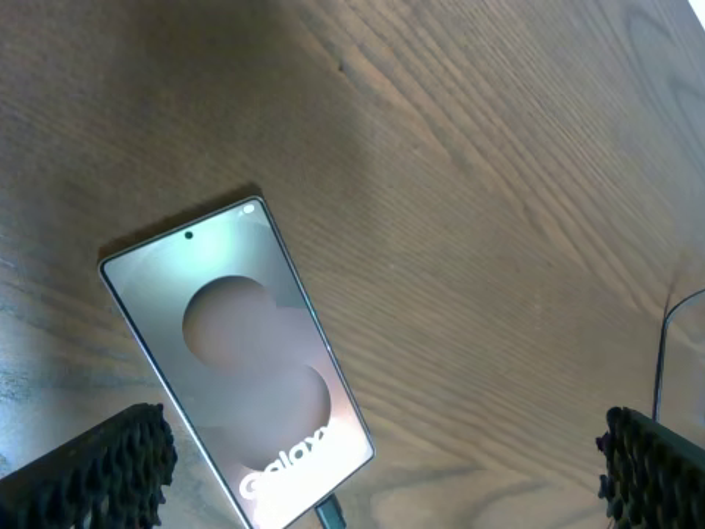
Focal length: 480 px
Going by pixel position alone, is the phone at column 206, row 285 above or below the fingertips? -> above
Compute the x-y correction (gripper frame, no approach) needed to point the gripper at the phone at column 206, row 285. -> left 8.8cm / down 3.3cm
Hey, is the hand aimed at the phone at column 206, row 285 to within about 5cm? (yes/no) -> no
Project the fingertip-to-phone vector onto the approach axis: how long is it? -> 12.3cm
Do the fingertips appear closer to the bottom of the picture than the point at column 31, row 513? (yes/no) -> no
